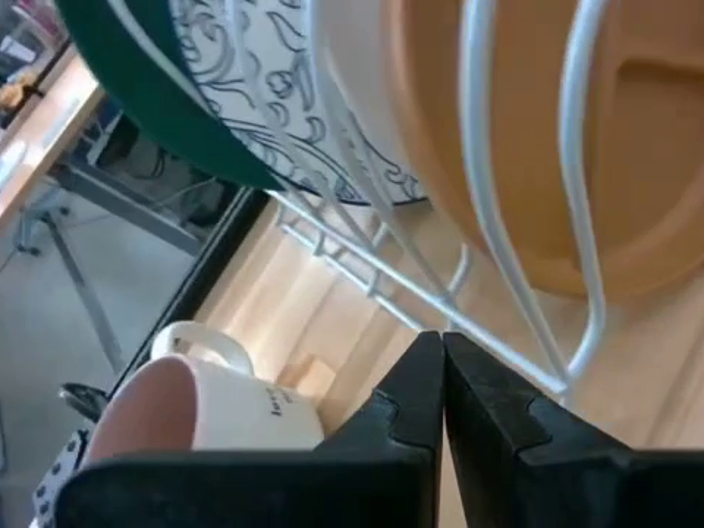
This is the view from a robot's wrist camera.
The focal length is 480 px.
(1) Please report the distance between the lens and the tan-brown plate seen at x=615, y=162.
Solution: 0.16 metres.
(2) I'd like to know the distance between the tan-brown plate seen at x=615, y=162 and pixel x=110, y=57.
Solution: 0.24 metres.
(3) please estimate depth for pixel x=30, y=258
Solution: 4.03 metres.
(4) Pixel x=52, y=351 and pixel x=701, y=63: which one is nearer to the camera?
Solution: Pixel x=701, y=63.
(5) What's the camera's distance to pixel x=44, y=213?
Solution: 4.02 metres.
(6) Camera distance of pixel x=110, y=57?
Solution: 0.24 metres.
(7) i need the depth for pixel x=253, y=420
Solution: 0.23 metres.
